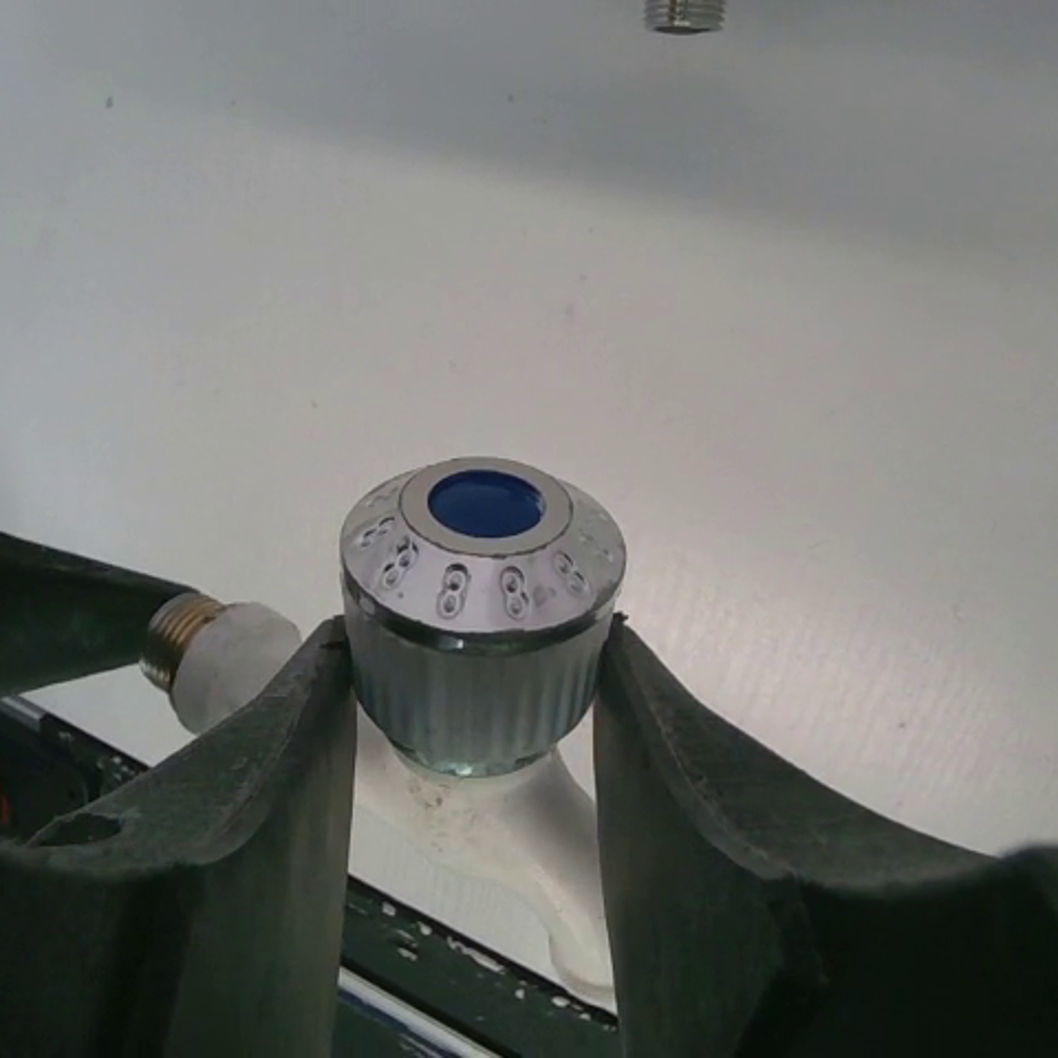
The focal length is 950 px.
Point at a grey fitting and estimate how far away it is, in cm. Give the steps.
Pixel: (479, 545)
Endpoints: (482, 459), (482, 774)
Size in pixels = 774 - 459 = 315 px
True size ≈ 4.3 cm
Distance from the camera = focal length × true size / size in pixels = 950 × 4.3 / 315 = 13.0 cm
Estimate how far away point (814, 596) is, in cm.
28.7
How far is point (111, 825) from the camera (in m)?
0.073
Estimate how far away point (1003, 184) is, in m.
0.236
